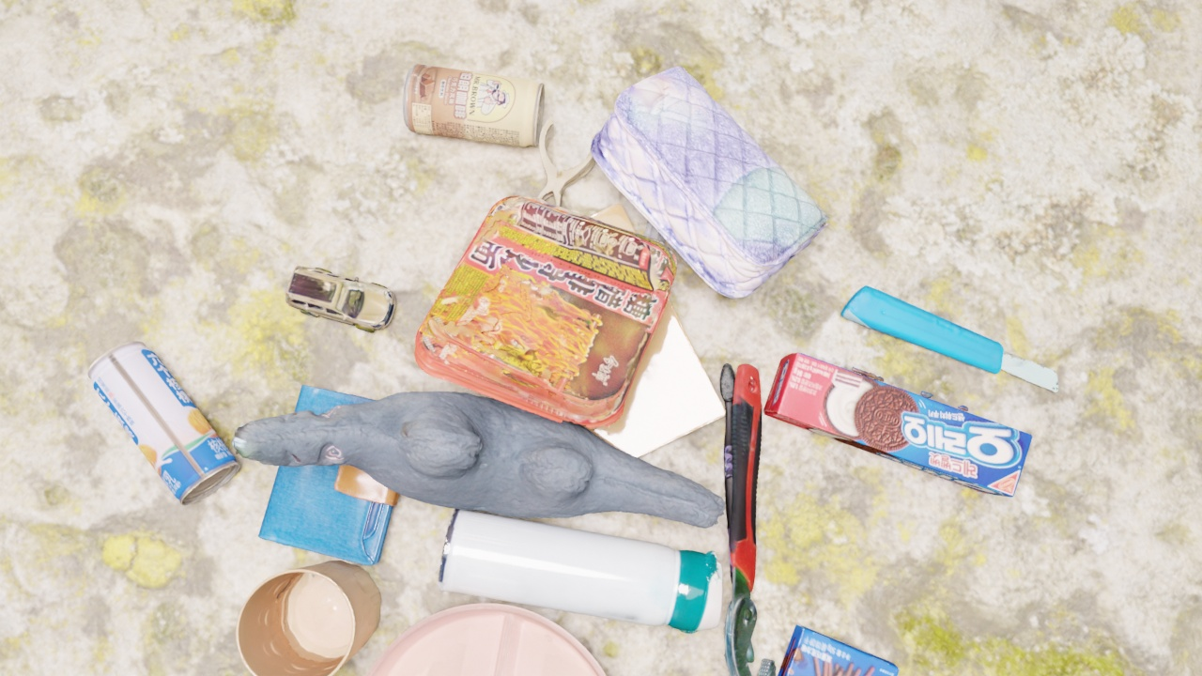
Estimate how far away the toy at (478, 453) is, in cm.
66.1
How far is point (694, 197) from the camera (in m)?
0.687
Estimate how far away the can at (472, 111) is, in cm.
75.3
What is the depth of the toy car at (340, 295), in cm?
73.5
